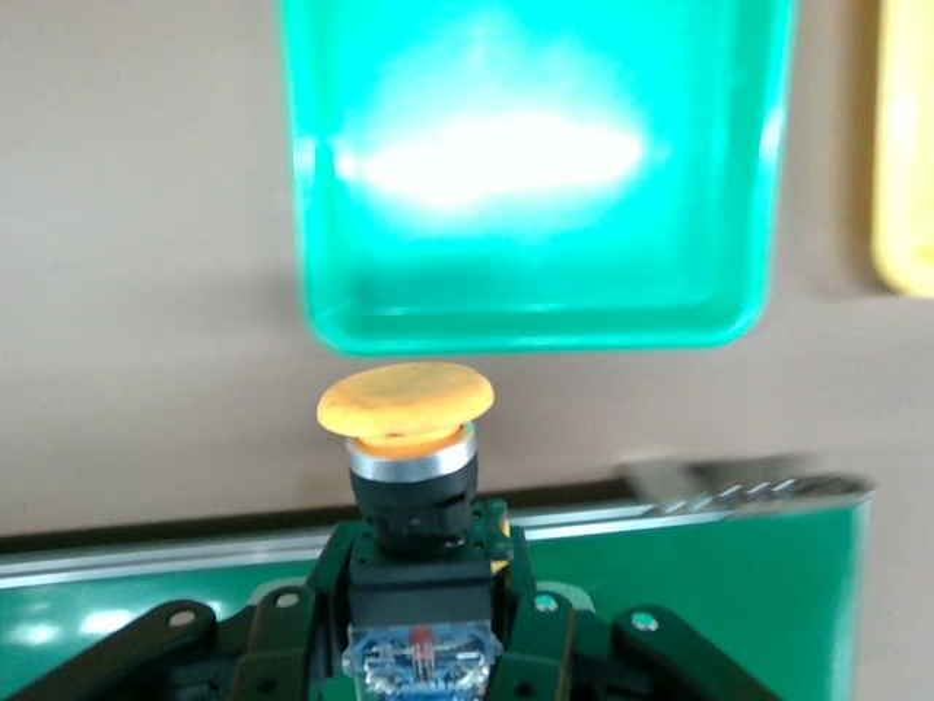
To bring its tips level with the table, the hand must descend 182 millimetres.
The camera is 328 millimetres above the table.
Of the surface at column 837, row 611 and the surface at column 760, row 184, the surface at column 837, row 611 is higher.
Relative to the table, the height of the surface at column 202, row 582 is 69 millimetres.
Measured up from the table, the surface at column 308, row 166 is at 20 millimetres.
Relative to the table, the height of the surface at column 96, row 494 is 0 millimetres.
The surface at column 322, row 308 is 24 millimetres above the table.
